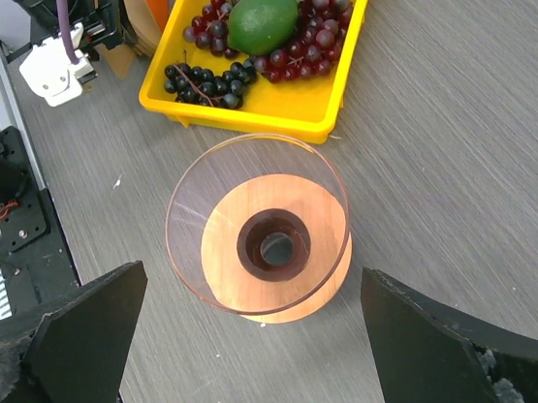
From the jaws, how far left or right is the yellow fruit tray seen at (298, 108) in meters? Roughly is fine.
Should be 0.05 m right.
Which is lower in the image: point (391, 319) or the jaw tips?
In the image, point (391, 319) appears lower than the jaw tips.
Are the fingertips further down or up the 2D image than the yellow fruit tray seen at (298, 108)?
In the 2D image, the fingertips appear further down.
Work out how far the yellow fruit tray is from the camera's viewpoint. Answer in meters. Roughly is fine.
Estimated at 0.48 m.
